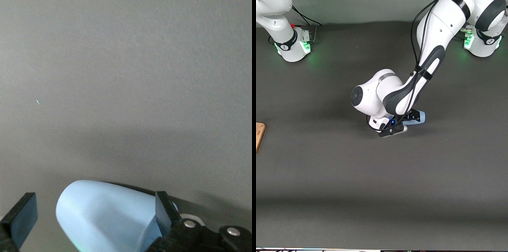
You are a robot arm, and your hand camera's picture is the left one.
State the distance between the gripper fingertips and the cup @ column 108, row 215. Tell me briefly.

0.013 meters in a straight line.

